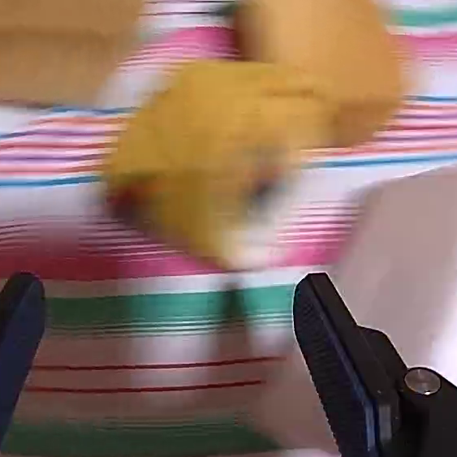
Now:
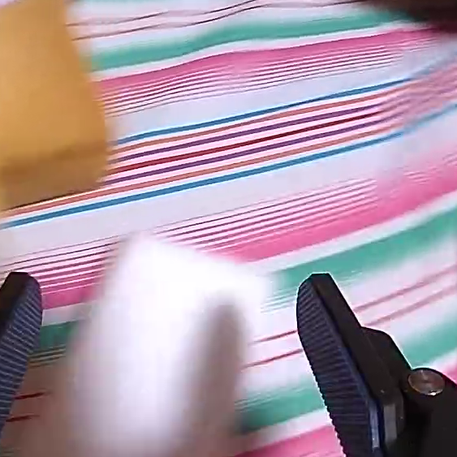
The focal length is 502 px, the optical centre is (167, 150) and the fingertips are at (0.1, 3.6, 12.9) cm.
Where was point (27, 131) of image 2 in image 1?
[334, 75]
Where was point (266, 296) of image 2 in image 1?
out of view
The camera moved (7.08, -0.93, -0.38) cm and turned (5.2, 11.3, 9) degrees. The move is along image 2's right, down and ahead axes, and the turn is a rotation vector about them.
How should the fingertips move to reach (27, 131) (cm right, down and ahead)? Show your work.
In image 1: (334, 75)
Lens distortion: small
Without the rotation = (334, 75) rotated by (-5.2, -11.3, -9) degrees = (219, 107)
Parallax in x = 219 − 27 = 192 px
Pixels from centre = 219 − 167 = 52 px
Depth = (focal length × move right − pixels from centre × move ahead) / parallax = (502 × 7.08 − 52 × (-0.38)) / 192 = (3554.16 − (-19.76)) / 192 = 3573.92 / 192 = 18.6 cm
Right of the camera ≈ -5.4 cm
Down from the camera ≈ -0.7 cm
From the fingertips = (right, down, depth) − fingertips = (-5.4, -0.7, 18.6) − (0.1, 3.6, 12.9) = (-5.5, -4.3, 5.7) cm
Between the fingers? no
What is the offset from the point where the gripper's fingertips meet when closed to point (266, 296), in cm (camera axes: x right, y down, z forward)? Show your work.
In image 1: out of view, so can't triangulate
Depth ≈ 18.1 cm
Right of the camera ≈ 3.7 cm
Down from the camera ≈ 5.5 cm
From the fingertips = (right, down, depth) − fingertips = (3.7, 5.5, 18.1) − (0.1, 3.6, 12.9) = (3.6, 1.9, 5.2) cm
Between the fingers? no
